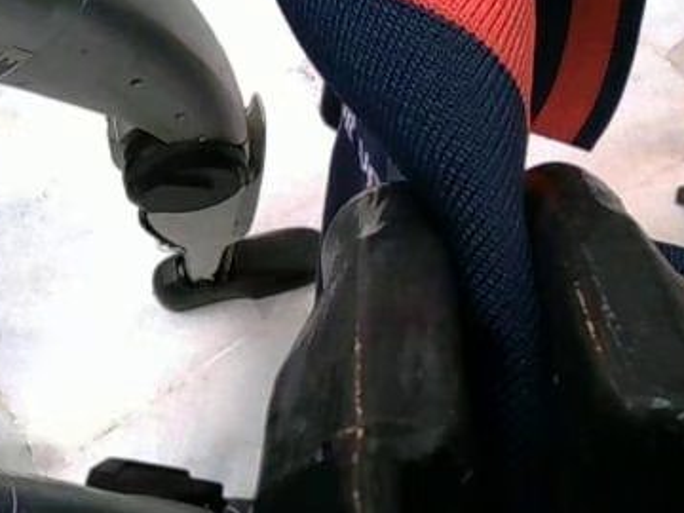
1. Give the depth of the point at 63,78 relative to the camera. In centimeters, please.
About 38.2 centimeters.
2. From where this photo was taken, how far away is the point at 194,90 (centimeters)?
The point at 194,90 sits about 43.7 centimeters away.
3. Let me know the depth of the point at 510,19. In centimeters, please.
Close to 7.1 centimeters.
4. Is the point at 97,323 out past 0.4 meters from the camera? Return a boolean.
True
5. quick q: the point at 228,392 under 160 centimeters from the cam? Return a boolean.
True
